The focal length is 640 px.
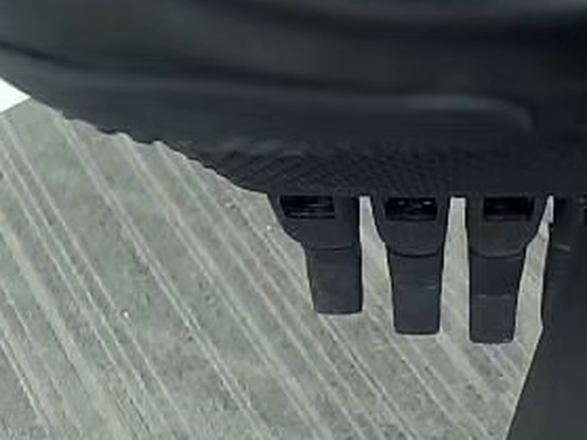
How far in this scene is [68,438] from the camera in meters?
0.68

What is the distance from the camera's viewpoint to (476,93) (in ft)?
0.20

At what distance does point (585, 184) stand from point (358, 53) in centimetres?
3.9

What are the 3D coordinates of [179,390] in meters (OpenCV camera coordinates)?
(-0.111, 0.172, 0.681)

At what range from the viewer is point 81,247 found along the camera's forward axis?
31.36 inches

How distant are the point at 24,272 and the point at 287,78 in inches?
30.95

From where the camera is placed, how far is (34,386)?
28.33 inches

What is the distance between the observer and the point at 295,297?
2.306 ft

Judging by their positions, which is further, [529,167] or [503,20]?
[529,167]

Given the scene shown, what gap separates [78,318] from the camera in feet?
2.46

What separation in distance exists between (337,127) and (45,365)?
2.374 feet

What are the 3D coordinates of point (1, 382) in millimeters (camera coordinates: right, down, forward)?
(-284, 167, 731)

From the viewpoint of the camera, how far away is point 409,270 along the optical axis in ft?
0.48

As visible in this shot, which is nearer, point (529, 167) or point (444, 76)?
point (444, 76)

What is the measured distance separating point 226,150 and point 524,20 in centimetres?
4.1

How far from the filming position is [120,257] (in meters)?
0.78

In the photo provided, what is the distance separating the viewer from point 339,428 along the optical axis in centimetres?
62.4

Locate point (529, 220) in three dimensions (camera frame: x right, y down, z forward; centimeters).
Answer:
(4.0, -0.1, 10.7)

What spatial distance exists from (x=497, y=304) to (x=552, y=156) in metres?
0.08

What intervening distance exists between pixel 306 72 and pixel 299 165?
0.03 meters
